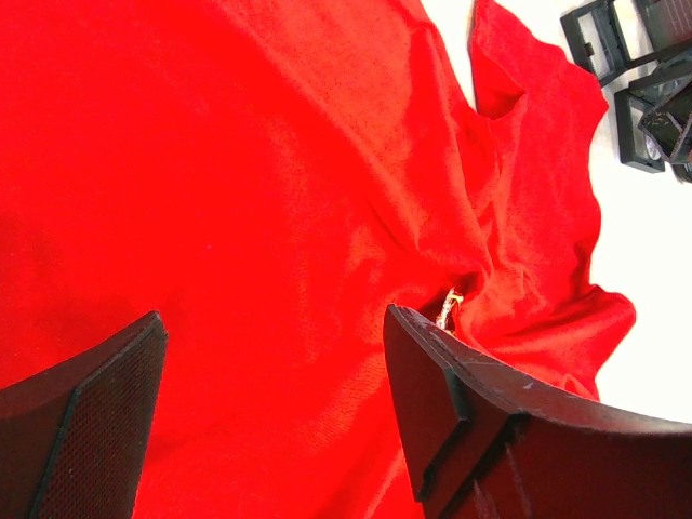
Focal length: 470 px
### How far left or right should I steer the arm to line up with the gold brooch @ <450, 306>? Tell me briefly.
9.2 cm to the right, approximately.

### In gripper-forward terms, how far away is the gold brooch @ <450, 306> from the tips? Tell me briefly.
6.2 cm ahead.

